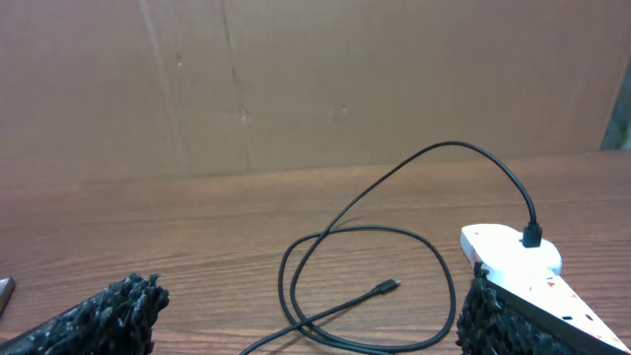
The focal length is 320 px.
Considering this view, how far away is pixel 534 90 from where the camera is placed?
55.5cm

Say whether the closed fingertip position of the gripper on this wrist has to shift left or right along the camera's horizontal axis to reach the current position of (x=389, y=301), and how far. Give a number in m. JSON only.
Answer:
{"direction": "right", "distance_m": 0.079}

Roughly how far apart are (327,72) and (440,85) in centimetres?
20.0

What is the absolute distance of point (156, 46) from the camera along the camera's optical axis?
0.572 meters

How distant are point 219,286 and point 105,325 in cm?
31.6

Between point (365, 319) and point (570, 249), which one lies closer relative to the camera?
point (365, 319)

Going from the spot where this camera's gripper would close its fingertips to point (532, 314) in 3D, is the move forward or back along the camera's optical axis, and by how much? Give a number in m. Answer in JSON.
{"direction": "back", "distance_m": 0.025}

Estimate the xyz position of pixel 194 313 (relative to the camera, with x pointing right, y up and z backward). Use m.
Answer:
(-0.124, -0.144, -0.335)

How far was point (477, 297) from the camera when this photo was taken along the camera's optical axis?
8.9 cm

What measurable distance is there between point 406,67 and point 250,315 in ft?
1.519

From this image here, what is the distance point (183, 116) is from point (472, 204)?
53.5 centimetres

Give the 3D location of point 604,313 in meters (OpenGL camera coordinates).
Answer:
(0.264, -0.124, -0.286)

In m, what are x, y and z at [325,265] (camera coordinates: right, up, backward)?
(0.016, -0.107, -0.382)

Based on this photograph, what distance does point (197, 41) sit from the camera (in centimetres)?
56.5

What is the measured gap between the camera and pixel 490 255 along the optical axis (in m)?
0.299

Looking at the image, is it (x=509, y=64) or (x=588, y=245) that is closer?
(x=588, y=245)

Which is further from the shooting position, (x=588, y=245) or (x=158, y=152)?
(x=158, y=152)

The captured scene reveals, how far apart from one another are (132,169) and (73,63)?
0.733 ft

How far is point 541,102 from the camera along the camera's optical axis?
56.2 centimetres

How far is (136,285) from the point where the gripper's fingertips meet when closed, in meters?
0.049

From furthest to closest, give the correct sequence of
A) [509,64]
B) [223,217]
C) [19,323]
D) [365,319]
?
1. [509,64]
2. [223,217]
3. [19,323]
4. [365,319]

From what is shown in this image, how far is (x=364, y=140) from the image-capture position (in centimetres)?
61.8

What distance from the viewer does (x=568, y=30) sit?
51.3cm

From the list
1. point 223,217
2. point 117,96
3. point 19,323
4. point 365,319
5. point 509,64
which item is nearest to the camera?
point 365,319

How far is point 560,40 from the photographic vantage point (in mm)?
520

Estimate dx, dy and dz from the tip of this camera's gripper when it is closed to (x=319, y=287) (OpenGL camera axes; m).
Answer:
(0.008, -0.088, -0.257)

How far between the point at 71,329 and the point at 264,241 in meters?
0.382
